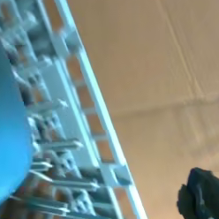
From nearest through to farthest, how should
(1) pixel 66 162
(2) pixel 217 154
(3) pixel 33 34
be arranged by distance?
1. (3) pixel 33 34
2. (1) pixel 66 162
3. (2) pixel 217 154

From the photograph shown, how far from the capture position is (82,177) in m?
0.405

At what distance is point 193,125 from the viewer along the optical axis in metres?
0.441

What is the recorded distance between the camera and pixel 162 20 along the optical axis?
0.392 m

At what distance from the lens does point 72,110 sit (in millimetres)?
379

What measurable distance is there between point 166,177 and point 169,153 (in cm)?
4.6

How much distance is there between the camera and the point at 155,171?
1.620 ft

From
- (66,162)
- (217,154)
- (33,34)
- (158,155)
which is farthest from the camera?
(158,155)

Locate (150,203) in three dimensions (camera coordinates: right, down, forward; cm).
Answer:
(6.5, 15.7, 51.8)

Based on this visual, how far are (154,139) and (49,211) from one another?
19.6 cm

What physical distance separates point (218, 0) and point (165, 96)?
0.144 meters

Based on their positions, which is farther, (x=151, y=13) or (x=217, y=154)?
(x=217, y=154)

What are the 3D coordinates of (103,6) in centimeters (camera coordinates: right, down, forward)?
(-0.9, -14.7, 40.8)

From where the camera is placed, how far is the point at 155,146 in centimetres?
47.8

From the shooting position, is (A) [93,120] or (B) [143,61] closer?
(A) [93,120]

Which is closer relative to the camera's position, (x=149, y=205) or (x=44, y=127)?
(x=44, y=127)

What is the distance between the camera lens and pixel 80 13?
42.1 centimetres

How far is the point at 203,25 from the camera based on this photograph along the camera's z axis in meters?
0.374

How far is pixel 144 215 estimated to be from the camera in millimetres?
403

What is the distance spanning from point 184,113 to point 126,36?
0.450ft

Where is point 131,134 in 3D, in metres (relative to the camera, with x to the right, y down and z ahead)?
(0.032, 0.040, 0.482)

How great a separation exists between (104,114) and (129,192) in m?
0.109

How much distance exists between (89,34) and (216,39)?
169 millimetres
